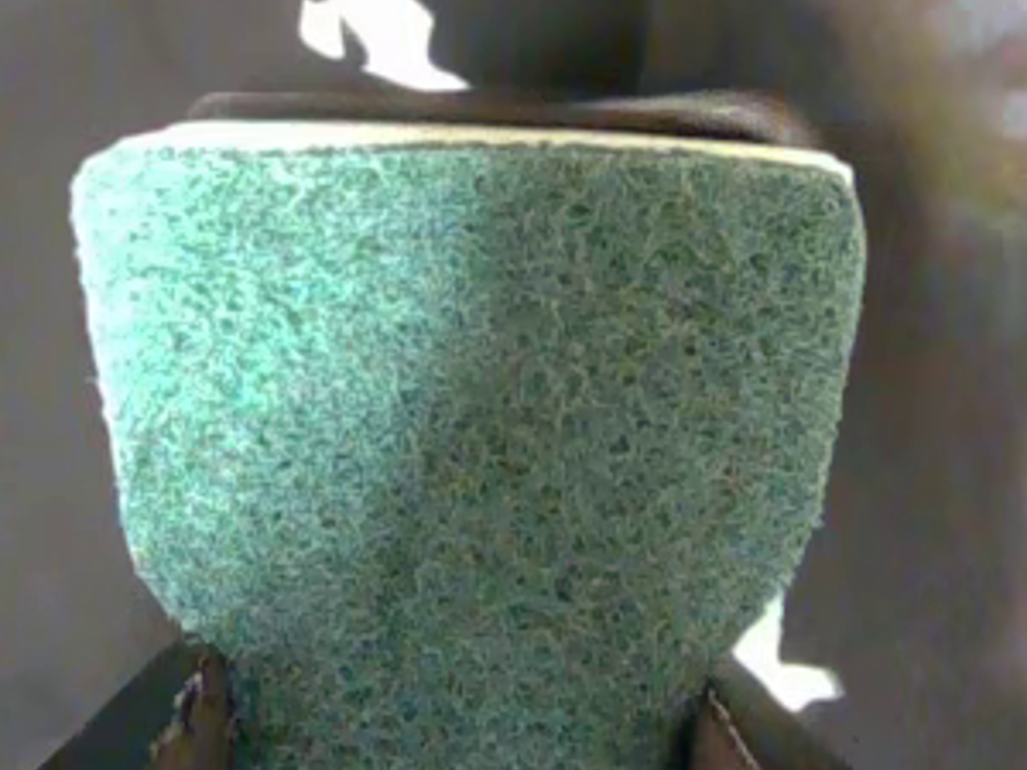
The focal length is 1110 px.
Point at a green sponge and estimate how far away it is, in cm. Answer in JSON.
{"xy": [474, 337], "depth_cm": 7.7}
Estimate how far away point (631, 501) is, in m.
0.08
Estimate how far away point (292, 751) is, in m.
0.09
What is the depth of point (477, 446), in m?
0.08
